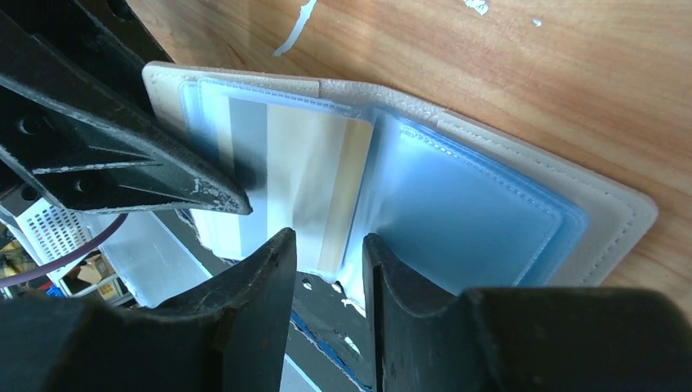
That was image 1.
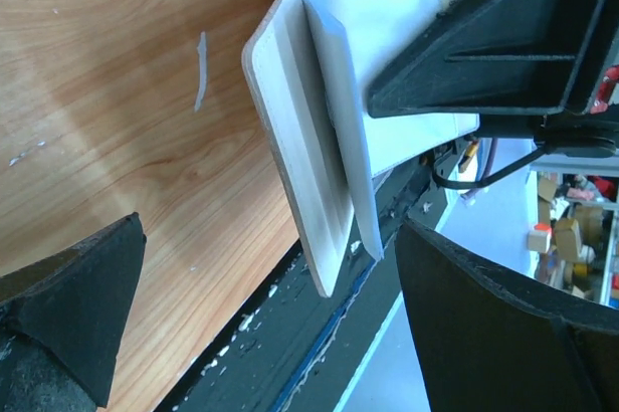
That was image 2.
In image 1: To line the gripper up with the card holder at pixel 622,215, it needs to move 76 mm to the right.
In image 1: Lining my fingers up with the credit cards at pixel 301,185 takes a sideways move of 10 mm to the left.
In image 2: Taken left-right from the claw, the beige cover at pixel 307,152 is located 13 mm to the right.
